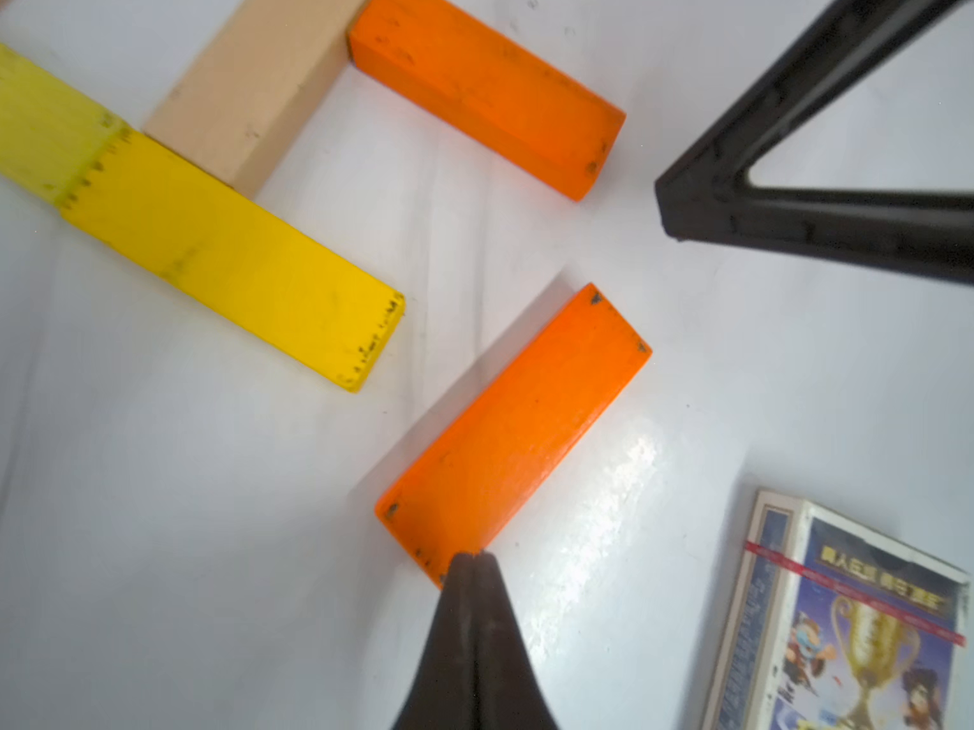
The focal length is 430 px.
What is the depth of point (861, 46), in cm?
7.2
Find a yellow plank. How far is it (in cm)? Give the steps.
Location: (149, 202)
Edges: (91, 169), (382, 347)
Span in the image = sqrt((382 - 91)**2 + (347 - 169)**2) = 341 px
True span ~ 8.9 cm
Distance = focal length * true span / span in the image = 430 * 8.9 / 341 = 11.2 cm
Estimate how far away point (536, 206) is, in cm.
14.7
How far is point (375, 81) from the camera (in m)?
0.146
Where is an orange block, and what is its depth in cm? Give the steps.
Location: (421, 46)
Edges: (363, 10), (605, 159)
Span in the image = sqrt((605 - 363)**2 + (159 - 10)**2) = 284 px
True span ~ 8.7 cm
Distance = focal length * true span / span in the image = 430 * 8.7 / 284 = 13.2 cm
